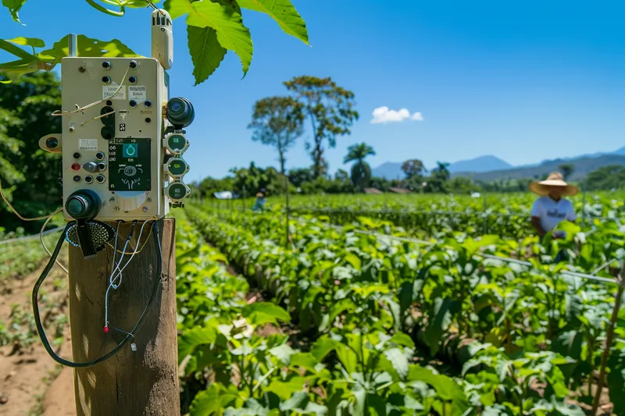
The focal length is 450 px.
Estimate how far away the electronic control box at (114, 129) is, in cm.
107.3
